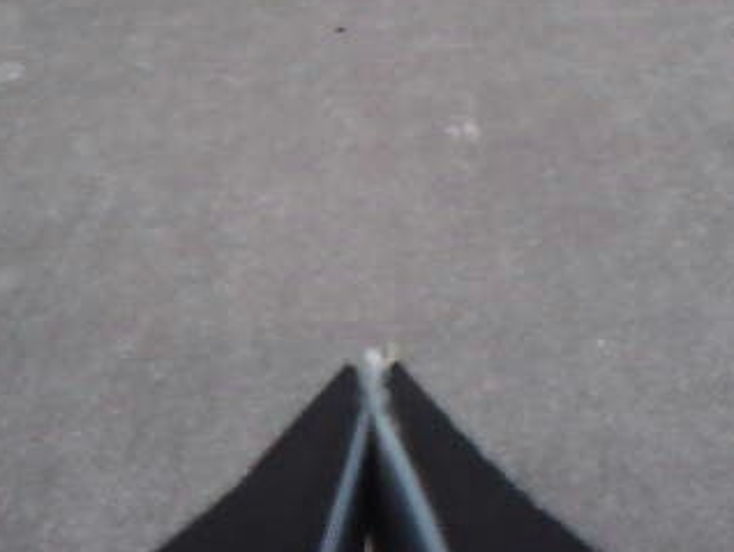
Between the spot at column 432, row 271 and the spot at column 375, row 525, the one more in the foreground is the spot at column 375, row 525.
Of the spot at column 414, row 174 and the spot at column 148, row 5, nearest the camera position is the spot at column 414, row 174.
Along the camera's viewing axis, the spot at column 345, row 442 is 4 inches out.
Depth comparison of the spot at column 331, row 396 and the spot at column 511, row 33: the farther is the spot at column 511, row 33.
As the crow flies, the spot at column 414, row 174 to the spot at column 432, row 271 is 2 inches.
